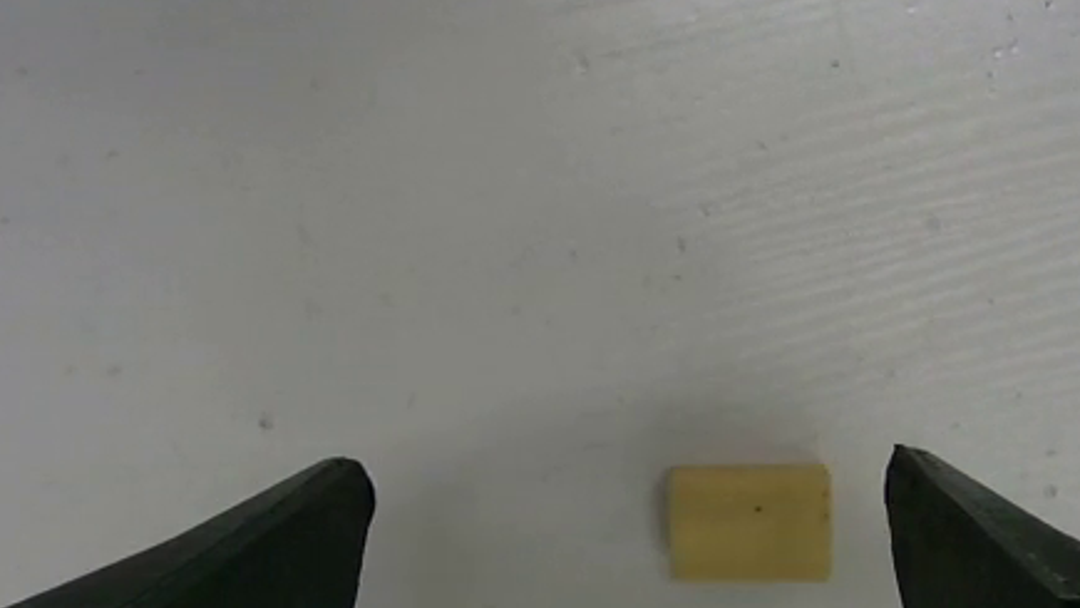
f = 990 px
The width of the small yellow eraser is 3 cm.
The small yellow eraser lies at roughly 20 cm from the camera.
